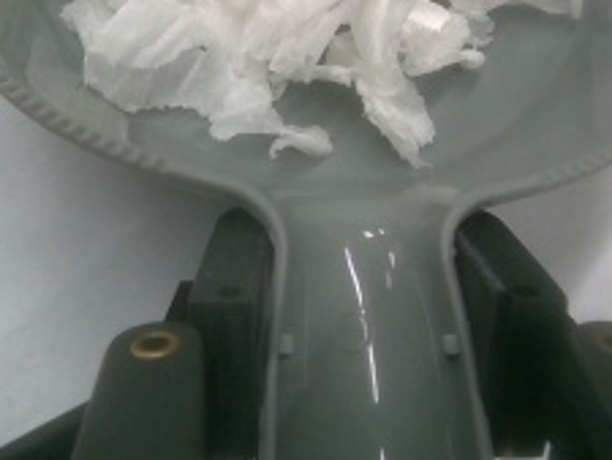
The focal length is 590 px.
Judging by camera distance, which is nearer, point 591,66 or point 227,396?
point 227,396

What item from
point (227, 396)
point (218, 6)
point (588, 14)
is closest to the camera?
point (227, 396)

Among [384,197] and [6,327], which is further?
[6,327]

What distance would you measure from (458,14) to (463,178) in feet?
0.152

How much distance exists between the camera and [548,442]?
75mm

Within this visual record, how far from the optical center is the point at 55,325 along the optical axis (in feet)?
0.409

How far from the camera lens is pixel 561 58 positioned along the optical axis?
143mm

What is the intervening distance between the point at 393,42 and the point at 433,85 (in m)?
0.018

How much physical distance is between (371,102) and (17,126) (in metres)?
0.091

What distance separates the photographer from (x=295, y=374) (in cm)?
7.9

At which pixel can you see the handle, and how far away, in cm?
(379, 387), 7.7 cm

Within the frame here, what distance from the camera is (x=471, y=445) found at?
0.073 meters

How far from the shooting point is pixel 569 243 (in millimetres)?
152

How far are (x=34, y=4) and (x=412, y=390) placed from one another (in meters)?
0.108

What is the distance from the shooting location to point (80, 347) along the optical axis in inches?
4.85

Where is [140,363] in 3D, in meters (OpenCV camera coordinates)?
(-0.018, 0.015, 0.065)

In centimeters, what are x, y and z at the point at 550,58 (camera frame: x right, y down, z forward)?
(6.0, -4.2, 14.3)

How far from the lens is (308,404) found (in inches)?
3.01
